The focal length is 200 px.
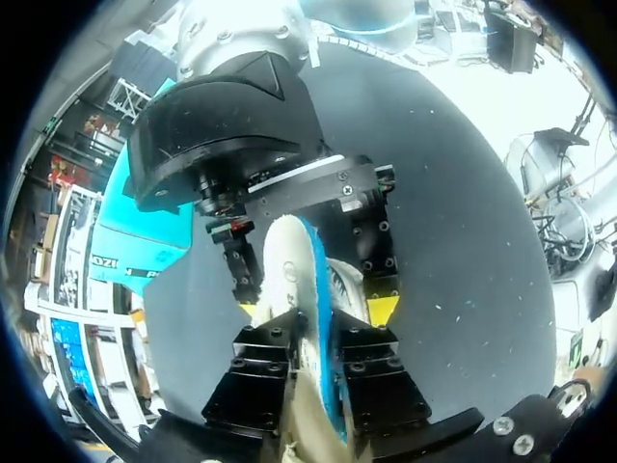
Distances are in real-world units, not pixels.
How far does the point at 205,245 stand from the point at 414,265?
0.819 ft

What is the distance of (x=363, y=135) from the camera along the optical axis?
0.18 m

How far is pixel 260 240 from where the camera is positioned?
0.20 m

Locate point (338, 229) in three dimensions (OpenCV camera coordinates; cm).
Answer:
(2.0, -0.7, 17.0)

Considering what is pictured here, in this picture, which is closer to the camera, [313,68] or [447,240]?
[447,240]

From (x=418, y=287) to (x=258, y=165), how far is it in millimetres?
130

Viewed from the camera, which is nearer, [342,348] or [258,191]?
[342,348]

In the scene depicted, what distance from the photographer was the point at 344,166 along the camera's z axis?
89 millimetres

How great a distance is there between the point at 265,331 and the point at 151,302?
41.6 centimetres

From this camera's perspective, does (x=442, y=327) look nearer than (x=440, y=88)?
Yes

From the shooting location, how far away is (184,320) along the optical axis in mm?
246

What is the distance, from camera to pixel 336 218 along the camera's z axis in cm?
17.3

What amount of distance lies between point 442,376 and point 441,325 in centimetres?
4.4

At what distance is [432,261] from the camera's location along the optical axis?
131 mm

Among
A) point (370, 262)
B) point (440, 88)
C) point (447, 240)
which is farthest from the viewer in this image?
point (440, 88)

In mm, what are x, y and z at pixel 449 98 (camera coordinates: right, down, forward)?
(146, -151, 145)

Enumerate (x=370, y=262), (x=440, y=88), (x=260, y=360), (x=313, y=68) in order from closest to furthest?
(x=260, y=360), (x=370, y=262), (x=440, y=88), (x=313, y=68)

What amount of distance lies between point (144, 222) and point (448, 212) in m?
0.34

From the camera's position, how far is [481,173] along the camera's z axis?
0.12m

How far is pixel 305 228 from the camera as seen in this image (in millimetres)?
112

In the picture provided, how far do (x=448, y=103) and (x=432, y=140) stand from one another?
6.3 cm

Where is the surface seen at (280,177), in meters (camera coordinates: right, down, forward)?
(-0.018, -0.032, 0.101)

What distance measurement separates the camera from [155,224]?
8.50 inches
